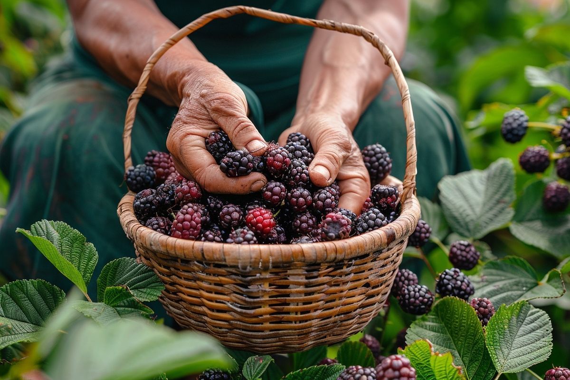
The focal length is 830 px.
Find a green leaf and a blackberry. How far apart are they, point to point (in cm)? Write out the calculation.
Green leaf: pixel (515, 282), depth ≈ 65.0 cm
Blackberry: pixel (454, 284), depth ≈ 60.9 cm
Difference across the image ≈ 5.6 cm
Depth difference = 65.0 - 60.9 = 4.1 cm
Distance = √(difference across the image² + depth difference²) = √(5.6² + 4.1²) = 6.9 cm
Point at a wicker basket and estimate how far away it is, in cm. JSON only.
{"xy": [277, 273], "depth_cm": 51.7}
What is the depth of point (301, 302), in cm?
53.1
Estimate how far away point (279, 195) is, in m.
0.56
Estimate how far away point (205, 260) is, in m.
0.51
